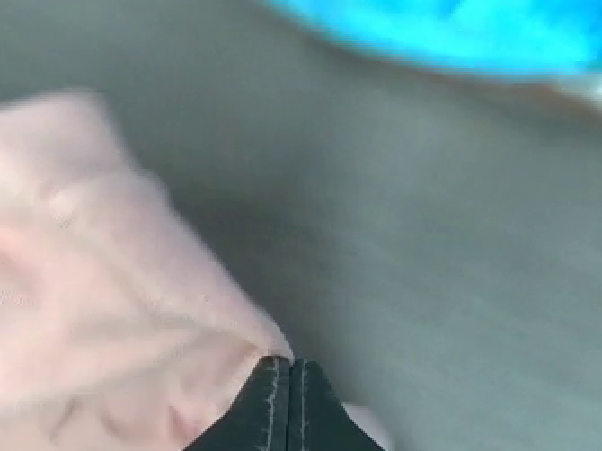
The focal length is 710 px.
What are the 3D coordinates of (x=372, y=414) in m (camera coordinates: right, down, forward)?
(0.040, 0.104, 0.380)

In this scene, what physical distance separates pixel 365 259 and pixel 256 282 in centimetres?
6.1

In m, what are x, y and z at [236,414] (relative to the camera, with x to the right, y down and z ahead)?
(-0.010, 0.029, 0.106)

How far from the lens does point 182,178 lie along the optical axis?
387mm

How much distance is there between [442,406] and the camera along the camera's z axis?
0.380 metres

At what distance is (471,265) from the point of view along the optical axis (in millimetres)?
382

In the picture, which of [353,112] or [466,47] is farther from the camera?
[353,112]

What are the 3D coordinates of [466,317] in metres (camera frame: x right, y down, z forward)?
(0.090, 0.050, 0.381)

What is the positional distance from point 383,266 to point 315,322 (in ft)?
0.157

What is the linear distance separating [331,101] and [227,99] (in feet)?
0.184

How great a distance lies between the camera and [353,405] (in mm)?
381

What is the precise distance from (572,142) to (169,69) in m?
0.221

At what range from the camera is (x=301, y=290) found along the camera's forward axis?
0.383 metres

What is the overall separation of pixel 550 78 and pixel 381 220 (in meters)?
0.137

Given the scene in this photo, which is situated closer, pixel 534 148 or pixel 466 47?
pixel 466 47

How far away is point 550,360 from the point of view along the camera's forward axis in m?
0.379

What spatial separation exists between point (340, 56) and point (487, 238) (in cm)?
12.6

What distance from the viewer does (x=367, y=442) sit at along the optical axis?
0.094 metres

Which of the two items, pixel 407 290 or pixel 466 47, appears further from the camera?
pixel 407 290

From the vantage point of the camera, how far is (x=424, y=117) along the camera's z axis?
0.385 metres

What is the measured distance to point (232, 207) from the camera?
1.266 ft
